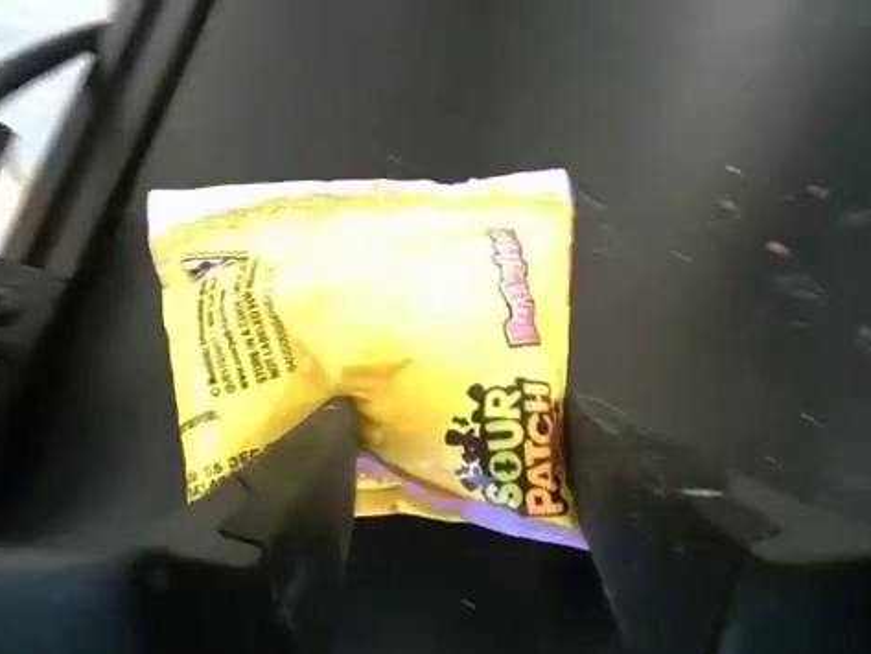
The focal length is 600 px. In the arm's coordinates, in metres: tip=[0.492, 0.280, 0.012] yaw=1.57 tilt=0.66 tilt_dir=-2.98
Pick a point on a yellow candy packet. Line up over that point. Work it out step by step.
Yellow candy packet: pixel (385, 332)
Spot straight below the gripper: (456, 430)
Offset right in the image ≈ -0.012 m
Offset up in the image ≈ 0.016 m
Image right, in the arm's axes = (cos(yaw), sin(yaw)) = (cos(1.57), sin(1.57)) = (0.001, 1.000)
Image up, in the arm's axes = (-sin(yaw), cos(yaw)) = (-1.000, 0.001)
Move = offset right × image right + offset up × image up = -0.012 × (0.001, 1.000) + 0.016 × (-1.000, 0.001) = (-0.016, -0.012) m
Target = tip + move = (0.492, 0.280) + (-0.016, -0.012) = (0.476, 0.268) m
Length of the move = √((-0.016)² + (-0.012)²) = 0.02000 m
Lined up before moving (within 0.02 m)? 0.02000 ≥ 0.02, so no
